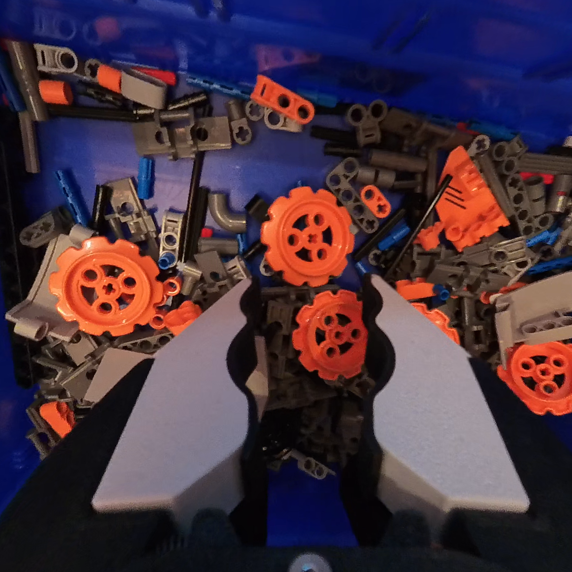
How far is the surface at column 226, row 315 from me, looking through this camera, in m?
0.110 m.
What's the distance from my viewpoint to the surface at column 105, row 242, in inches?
6.1 in.
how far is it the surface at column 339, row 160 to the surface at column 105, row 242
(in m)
0.101 m.
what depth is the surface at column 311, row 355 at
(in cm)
16.2 cm.
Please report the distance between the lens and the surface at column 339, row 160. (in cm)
16.5 cm.
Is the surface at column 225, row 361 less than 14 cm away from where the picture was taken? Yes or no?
Yes.
